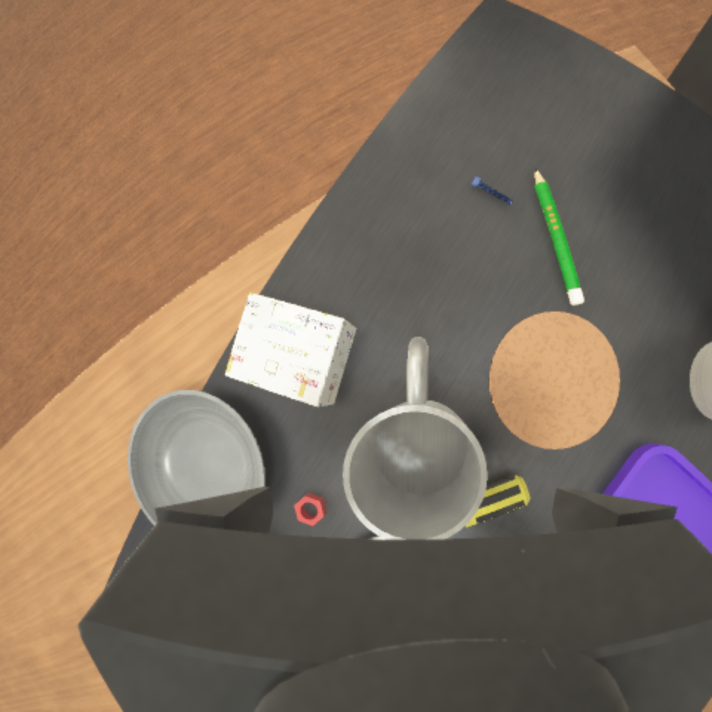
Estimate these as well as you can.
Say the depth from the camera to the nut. The nut appears at a camera distance of 30.4 centimetres.
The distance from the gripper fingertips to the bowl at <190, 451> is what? The bowl sits 23.2 centimetres from the gripper's fingertips.
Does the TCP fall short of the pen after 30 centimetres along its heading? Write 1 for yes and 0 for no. 0
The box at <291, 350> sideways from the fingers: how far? The lateral move that lines the hand up with the box is 6.9 centimetres left.
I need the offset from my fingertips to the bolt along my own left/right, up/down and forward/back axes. Reaching the bolt means the fingers travel 6.5 centimetres right, 13.2 centimetres up and 19.0 centimetres forward.
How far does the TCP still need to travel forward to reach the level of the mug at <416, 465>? In the gripper's forward direction, the gap from the tips to the mug at <416, 465> measures 14.1 centimetres.
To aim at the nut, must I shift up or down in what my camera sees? For pointing at the nut, the required shift in the wrist image is down.
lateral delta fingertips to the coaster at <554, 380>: Laterally, the coaster lies away from the gripper tips by 10.3 centimetres right.
